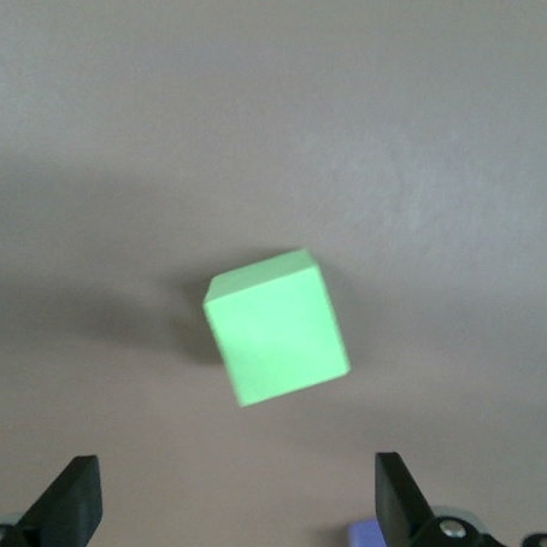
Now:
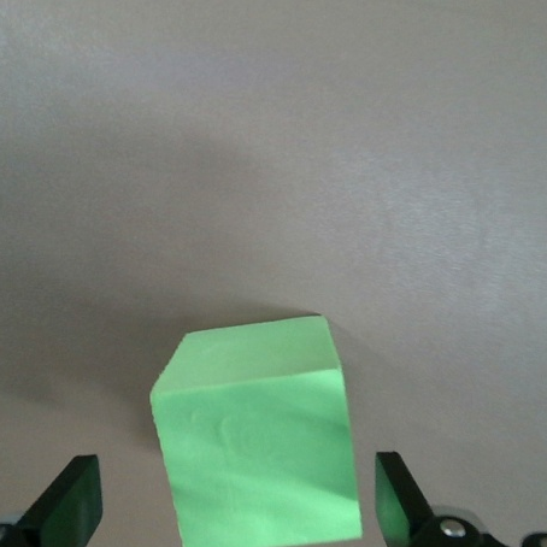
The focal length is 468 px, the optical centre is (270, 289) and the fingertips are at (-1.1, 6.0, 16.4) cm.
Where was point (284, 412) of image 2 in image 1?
[288, 298]
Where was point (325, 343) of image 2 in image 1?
[307, 258]
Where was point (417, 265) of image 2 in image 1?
[360, 203]
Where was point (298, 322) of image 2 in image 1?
[287, 254]
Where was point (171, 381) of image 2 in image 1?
[215, 295]
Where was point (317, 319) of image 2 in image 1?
[301, 251]
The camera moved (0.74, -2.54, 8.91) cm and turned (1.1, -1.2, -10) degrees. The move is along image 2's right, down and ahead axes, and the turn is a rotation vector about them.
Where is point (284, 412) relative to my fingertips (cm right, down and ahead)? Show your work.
Same point in image 1: (288, 298)
Lens distortion: small
With the camera's turn undone = (288, 298) rotated by (-1.1, 1.2, 10) degrees = (295, 311)
Parallax in y = 311 - 412 = -101 px
Pixels from centre = 311 - 289 = 22 px
Depth = (focal length · move down - pixels from centre · move ahead) / parallax = (468 · (-2.54) - 22 · 8.91) / (-101) = (-1188.72 - 196.02) / (-101) = -1384.74 / (-101) = 13.7 cm
Right of the camera = (x - centre x) · depth / focal length = (284 - 270) · 13.7 / 468 = 0.4 cm
Down from the camera = (y - centre y) · depth / focal length = (412 - 289) · 13.7 / 468 = 3.6 cm
Offset = (right, down, depth) - fingertips = (0.4, 3.6, 13.7) - (-1.1, 6.0, 16.4) = (1.5, -2.4, -2.7) cm
Between the fingers? no
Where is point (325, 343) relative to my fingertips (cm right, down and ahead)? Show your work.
Same point in image 1: (307, 258)
Lens distortion: small
With the camera's turn undone = (307, 258) rotated by (-1.1, 1.2, 10) degrees = (321, 275)
Parallax in y = 275 - 343 = -68 px
Pixels from centre = 275 - 289 = -14 px
Depth = (focal length · move down - pixels from centre · move ahead) / parallax = (468 · (-2.54) - (-14) · 8.91) / (-68) = (-1188.72 - (-124.74)) / (-68) = -1063.98 / (-68) = 15.6 cm
Right of the camera = (x - centre x) · depth / focal length = (325 - 270) · 15.6 / 468 = 1.8 cm
Down from the camera = (y - centre y) · depth / focal length = (343 - 289) · 15.6 / 468 = 1.8 cm
Offset = (right, down, depth) - fingertips = (1.8, 1.8, 15.6) - (-1.1, 6.0, 16.4) = (2.9, -4.2, -0.8) cm
Between the fingers? no
